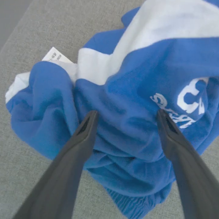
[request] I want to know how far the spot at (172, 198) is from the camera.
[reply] 14.3 cm
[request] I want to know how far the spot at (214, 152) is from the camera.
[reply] 14.8 cm
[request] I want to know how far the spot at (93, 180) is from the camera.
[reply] 14.9 cm
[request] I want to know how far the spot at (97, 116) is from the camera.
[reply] 10.4 cm
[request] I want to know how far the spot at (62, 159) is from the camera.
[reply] 7.1 cm
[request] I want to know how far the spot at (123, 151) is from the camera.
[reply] 11.1 cm
